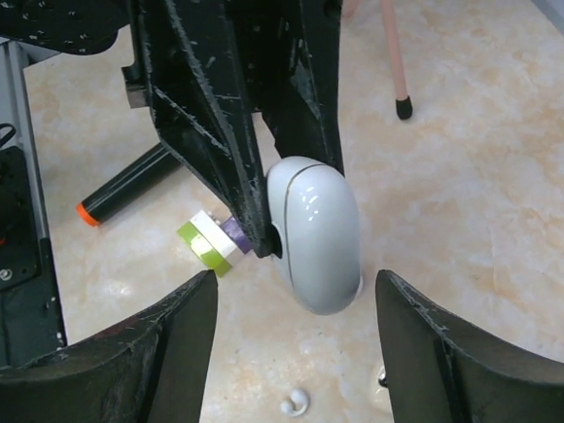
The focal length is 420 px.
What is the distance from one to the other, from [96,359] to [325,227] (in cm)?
7.2

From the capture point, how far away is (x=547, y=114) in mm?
485

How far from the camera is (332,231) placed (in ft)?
0.413

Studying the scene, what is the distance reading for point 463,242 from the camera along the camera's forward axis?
1.456 ft

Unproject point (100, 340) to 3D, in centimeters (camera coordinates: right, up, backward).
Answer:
(-3.7, -2.6, -8.7)

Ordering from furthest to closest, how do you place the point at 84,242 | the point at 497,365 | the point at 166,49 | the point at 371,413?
1. the point at 84,242
2. the point at 371,413
3. the point at 166,49
4. the point at 497,365

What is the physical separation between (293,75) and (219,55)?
35mm

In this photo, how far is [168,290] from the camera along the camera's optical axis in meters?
0.481

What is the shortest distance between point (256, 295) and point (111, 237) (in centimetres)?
19.6

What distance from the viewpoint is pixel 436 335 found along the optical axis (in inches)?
3.37

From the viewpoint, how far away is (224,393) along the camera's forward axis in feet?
1.401

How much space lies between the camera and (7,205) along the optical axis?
52.5 cm

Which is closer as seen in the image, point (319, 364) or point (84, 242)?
point (319, 364)

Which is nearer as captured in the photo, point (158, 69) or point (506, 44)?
point (158, 69)

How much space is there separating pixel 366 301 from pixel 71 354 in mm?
387

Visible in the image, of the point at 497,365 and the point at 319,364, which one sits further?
the point at 319,364

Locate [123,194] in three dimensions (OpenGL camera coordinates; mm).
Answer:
(-187, 19, -512)

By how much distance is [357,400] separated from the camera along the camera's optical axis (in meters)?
0.403

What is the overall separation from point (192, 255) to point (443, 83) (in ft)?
1.242

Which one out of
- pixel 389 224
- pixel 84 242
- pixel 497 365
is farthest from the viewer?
pixel 84 242

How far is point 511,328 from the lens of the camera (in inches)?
15.83

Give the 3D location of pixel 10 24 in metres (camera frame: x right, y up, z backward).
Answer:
(-0.145, 0.100, -0.234)

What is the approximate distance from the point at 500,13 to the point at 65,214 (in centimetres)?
63.1
